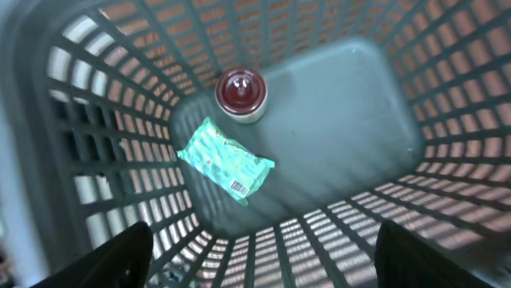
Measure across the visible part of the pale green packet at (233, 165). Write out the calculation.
True size: about 12.3 cm
Edges: (193, 135), (260, 185)
Size in the image = sqrt((260 - 193)^2 + (185 - 135)^2) = 84 px
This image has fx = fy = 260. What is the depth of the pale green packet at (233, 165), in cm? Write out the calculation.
Distance = focal length * true size / size in the image = 260 * 12.3 / 84 = 38.1 cm
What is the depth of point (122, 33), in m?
0.240
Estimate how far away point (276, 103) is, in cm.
41.2
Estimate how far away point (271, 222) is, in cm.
39.1
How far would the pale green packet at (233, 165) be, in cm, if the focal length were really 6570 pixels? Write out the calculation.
Distance = focal length * true size / size in the image = 6570 * 12.3 / 84 = 962.0 cm
